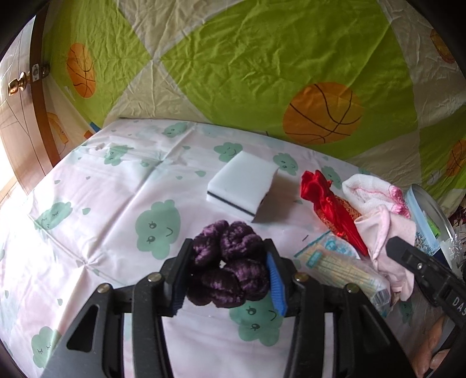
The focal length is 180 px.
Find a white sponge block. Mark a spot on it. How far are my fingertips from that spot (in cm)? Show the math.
Where the fingertips would meet: at (227, 245), depth ≈ 13.1 cm
White sponge block: at (240, 187), depth ≈ 18.6 cm
Forward = object depth - fingertip depth = 18.6 - 13.1 = 5.5 cm
Right of the fingertips ≈ 1.3 cm
Down from the fingertips ≈ -4.7 cm
Distance = √(forward² + right² + down²) = √(5.5² + 1.3² + (-4.7)²) = 7.4 cm
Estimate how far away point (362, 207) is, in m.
0.166
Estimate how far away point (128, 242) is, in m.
0.145
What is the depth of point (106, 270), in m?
0.121
